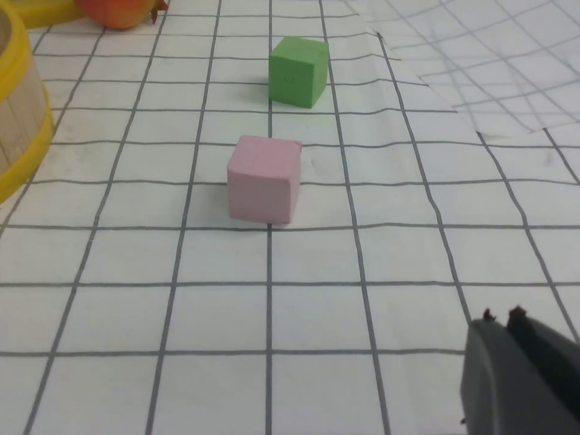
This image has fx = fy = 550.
From where the picture was taken, the spot at (190, 147) is about 35.5 cm away.
The spot at (190, 147) lies at a distance from the spot at (484, 339) of about 28.3 cm.
From where the picture was taken, the spot at (362, 365) is about 23.8 cm away.
The vector from the spot at (435, 345) to the spot at (362, 365) has a length of 3.6 cm.
Measured from the camera, the closer of the spot at (258, 124) and the spot at (484, 339) is the spot at (484, 339).
